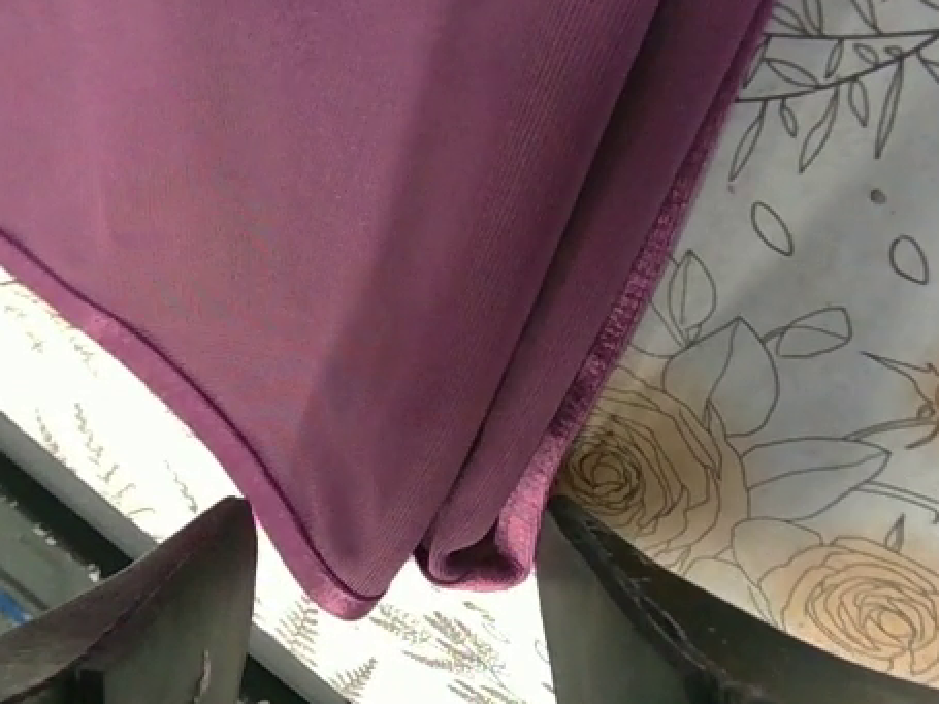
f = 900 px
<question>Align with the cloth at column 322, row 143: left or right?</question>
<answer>Left.</answer>
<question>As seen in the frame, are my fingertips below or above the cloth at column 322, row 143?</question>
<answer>Below.</answer>
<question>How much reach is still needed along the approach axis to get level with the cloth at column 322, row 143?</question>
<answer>About 3.5 centimeters.</answer>
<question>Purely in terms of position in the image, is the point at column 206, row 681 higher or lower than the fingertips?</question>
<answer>Lower.</answer>
